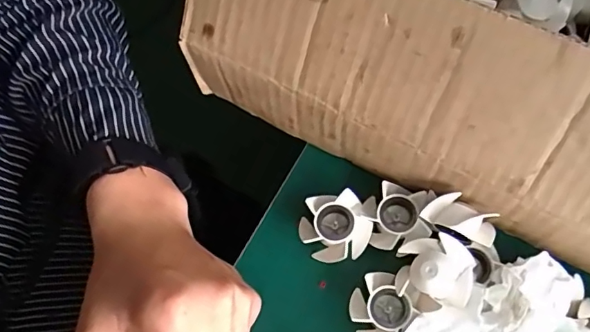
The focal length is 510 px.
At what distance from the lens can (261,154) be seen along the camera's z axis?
6.353ft

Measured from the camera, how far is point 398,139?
0.911 feet

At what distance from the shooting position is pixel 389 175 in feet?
1.03

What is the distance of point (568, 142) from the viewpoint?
0.782 ft

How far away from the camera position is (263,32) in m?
0.29

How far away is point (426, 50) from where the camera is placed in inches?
9.79

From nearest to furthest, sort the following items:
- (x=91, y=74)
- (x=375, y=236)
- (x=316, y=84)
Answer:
(x=316, y=84), (x=375, y=236), (x=91, y=74)

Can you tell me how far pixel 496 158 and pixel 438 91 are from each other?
0.04 meters

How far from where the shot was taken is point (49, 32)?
0.35 metres

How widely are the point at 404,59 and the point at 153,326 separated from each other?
176 mm

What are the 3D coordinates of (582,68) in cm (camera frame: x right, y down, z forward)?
(12.8, -4.3, 22.4)

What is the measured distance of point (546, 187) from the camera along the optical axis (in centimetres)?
25.2

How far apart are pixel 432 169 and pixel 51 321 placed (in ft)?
1.15

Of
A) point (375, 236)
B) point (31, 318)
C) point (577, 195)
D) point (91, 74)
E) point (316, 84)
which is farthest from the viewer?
point (31, 318)

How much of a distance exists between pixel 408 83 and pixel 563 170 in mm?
87

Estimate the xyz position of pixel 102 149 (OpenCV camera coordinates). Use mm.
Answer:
(-119, -10, 321)

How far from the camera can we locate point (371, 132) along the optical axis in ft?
0.94

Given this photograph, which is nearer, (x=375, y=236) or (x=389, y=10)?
(x=389, y=10)

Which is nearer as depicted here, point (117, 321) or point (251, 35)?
point (117, 321)

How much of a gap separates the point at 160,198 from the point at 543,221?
225 millimetres

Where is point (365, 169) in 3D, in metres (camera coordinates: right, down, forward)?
(0.046, 0.003, 0.331)

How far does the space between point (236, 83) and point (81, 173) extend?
11.0cm

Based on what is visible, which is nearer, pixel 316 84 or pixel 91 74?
pixel 316 84
